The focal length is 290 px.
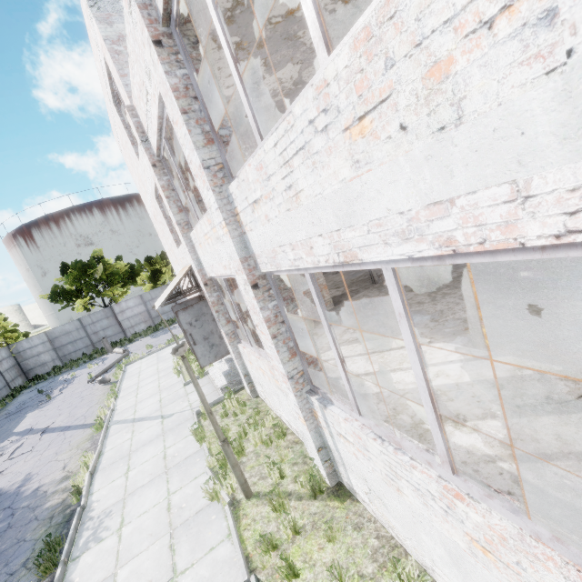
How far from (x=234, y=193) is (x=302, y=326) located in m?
2.35

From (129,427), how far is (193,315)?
15.9ft

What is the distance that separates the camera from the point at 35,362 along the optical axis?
27219 millimetres

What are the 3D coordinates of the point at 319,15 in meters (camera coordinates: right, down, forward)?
(0.19, -1.80, 1.91)

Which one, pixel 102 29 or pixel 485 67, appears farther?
pixel 102 29

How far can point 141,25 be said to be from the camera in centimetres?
393

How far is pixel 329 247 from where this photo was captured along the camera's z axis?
2.62m

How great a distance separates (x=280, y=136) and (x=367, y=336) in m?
6.19

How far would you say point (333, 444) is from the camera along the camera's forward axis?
4.81m

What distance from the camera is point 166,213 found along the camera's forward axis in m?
11.6

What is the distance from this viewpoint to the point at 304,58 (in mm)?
6426

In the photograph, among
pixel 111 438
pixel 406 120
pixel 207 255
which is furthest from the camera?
pixel 111 438

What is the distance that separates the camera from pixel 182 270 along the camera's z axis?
1096cm

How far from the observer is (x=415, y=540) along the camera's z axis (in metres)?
3.59

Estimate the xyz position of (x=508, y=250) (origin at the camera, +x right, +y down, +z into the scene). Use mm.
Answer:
(1107, -206, 1479)

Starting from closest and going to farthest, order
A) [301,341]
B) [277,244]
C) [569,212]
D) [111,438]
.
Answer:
[569,212], [277,244], [301,341], [111,438]

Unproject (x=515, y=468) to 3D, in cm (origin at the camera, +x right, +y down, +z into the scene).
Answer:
(252, 200, 327)

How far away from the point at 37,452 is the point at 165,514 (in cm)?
900

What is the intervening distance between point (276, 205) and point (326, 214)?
2.85 ft

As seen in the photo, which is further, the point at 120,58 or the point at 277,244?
the point at 120,58

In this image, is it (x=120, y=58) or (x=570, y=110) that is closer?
(x=570, y=110)

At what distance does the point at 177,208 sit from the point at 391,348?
6782 millimetres

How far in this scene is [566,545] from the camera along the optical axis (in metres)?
1.92
